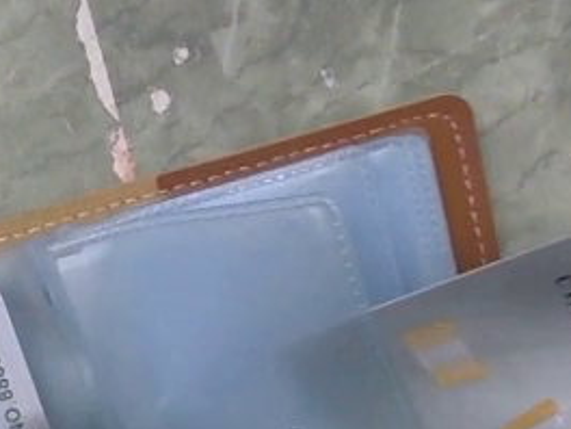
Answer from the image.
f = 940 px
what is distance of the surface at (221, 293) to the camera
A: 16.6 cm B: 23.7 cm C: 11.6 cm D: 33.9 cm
A
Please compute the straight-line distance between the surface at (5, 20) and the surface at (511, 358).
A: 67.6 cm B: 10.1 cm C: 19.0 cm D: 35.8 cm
B
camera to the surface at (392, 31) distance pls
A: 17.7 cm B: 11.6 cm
A
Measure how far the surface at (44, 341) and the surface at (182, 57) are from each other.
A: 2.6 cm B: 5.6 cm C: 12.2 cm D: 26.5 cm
B
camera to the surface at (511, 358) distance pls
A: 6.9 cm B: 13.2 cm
B
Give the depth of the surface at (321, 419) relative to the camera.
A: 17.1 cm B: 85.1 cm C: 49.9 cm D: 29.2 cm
A
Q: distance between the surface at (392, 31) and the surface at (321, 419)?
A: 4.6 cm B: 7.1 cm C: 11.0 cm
B
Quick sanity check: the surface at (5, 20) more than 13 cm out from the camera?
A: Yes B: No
A
